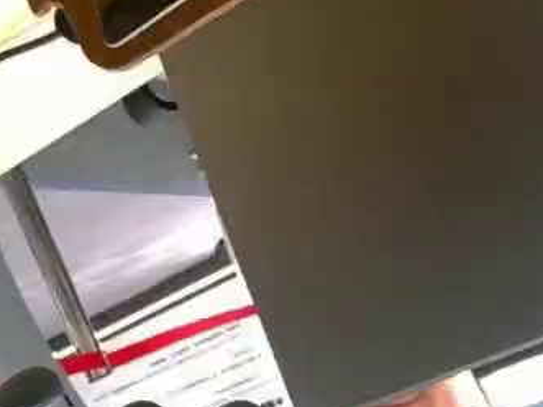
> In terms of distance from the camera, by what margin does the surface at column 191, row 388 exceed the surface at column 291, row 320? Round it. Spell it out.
Five hundred thirty-two centimetres
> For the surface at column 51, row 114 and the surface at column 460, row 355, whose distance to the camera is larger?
The surface at column 51, row 114
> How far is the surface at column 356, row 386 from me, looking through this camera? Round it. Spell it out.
Twenty-six centimetres
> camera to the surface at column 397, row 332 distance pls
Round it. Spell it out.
Twenty-six centimetres
